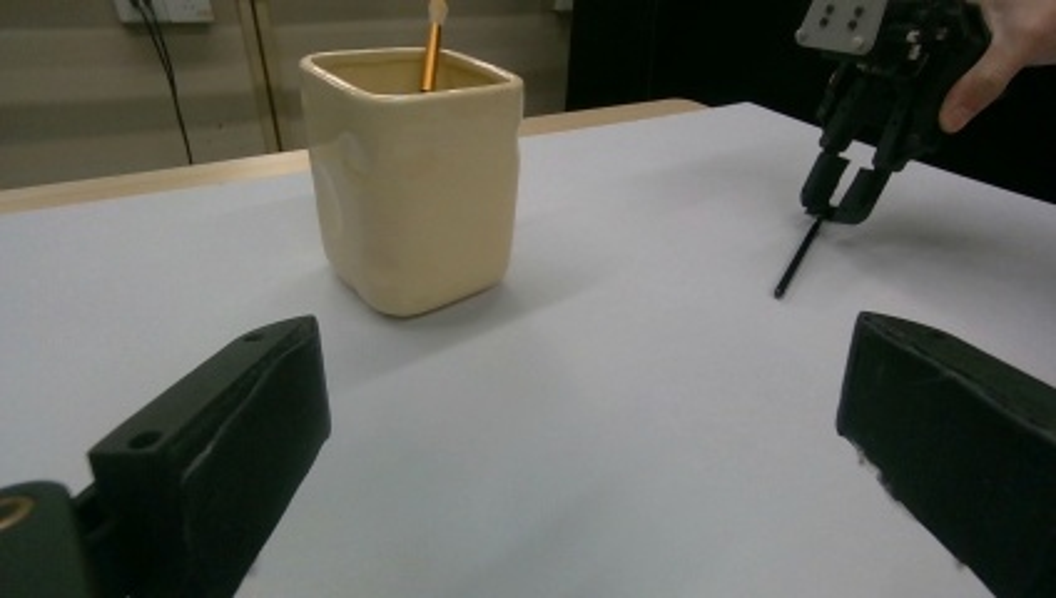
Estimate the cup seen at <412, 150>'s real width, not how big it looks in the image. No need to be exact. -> About 10cm.
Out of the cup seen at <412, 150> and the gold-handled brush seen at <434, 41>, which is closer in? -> The cup.
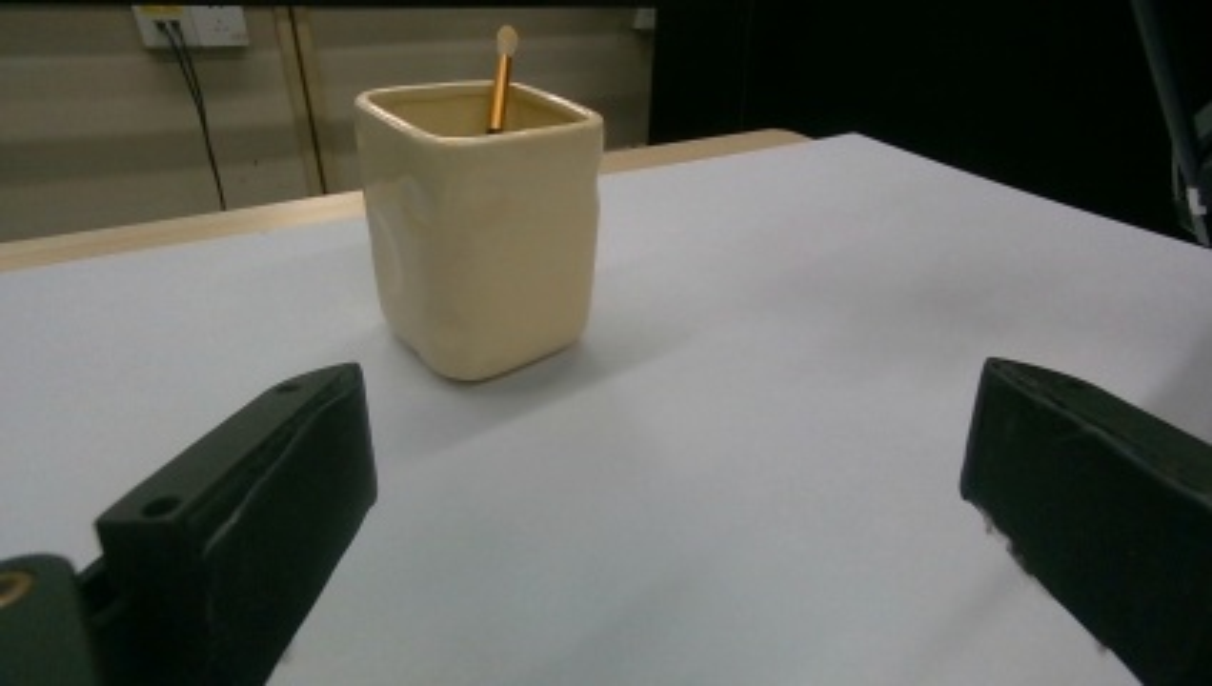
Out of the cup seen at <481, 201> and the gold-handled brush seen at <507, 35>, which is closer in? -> The cup.
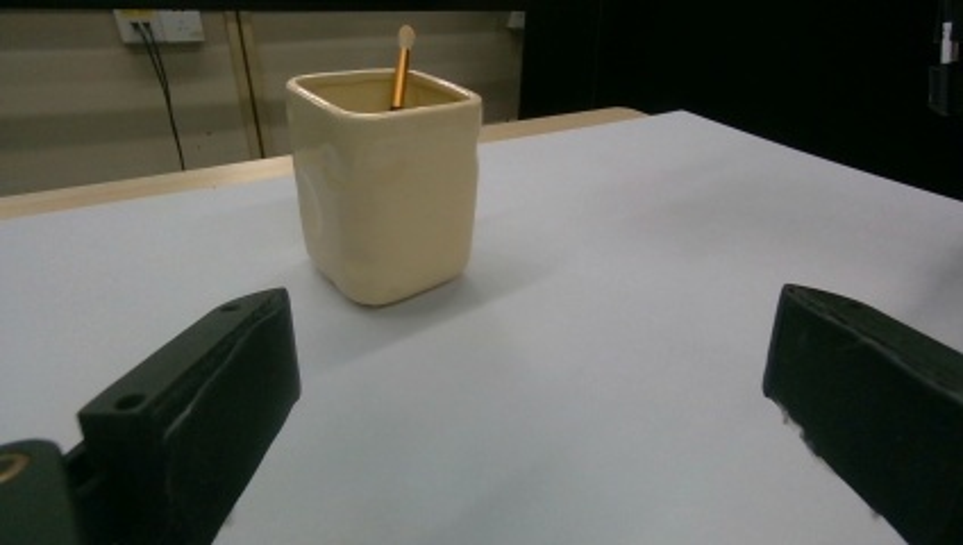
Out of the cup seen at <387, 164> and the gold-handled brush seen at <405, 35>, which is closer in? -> The cup.
